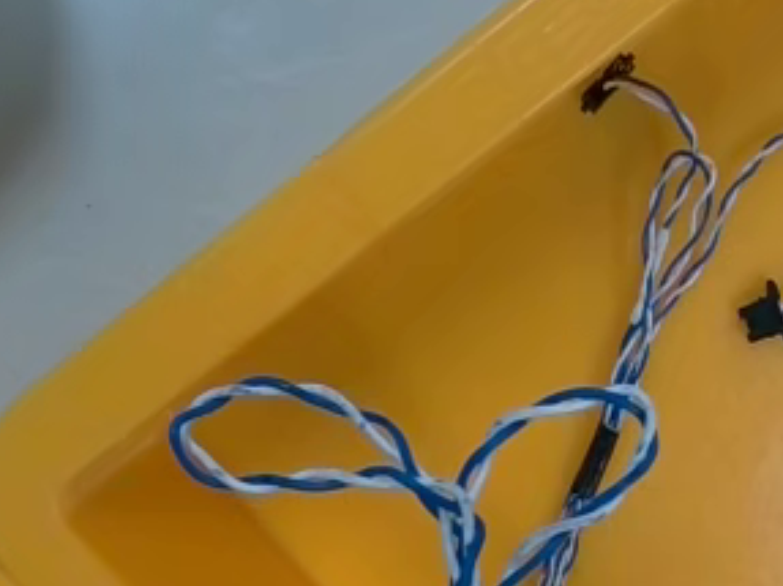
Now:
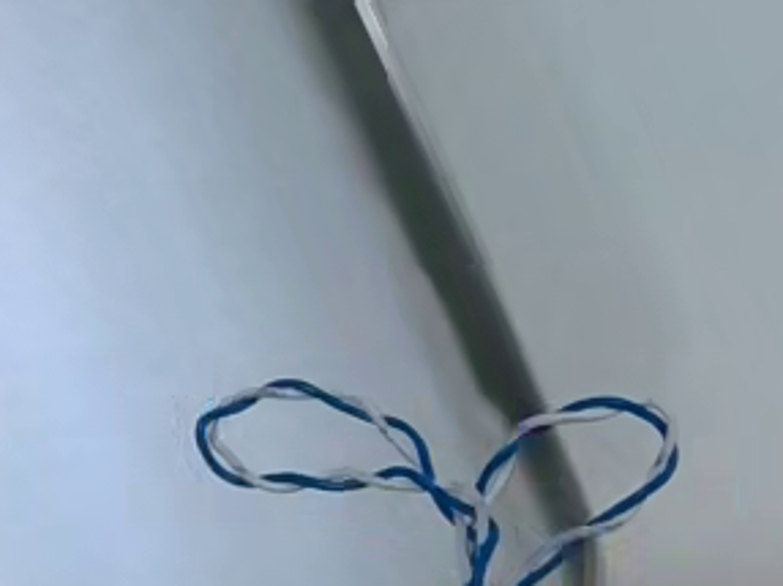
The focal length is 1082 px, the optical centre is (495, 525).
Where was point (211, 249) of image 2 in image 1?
out of view
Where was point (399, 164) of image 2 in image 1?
out of view
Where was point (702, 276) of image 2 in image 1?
out of view
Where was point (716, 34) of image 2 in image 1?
out of view
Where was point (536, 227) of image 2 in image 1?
out of view
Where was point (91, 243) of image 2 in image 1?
out of view
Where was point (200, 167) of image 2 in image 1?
out of view
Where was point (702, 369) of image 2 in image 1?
out of view
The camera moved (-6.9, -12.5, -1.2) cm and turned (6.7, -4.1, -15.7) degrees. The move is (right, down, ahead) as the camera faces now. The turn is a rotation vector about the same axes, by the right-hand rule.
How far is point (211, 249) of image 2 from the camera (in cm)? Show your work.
In image 1: out of view, so can't triangulate
Depth ≈ 23.7 cm
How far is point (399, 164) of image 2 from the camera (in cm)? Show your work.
In image 1: out of view, so can't triangulate
Depth ≈ 23.1 cm
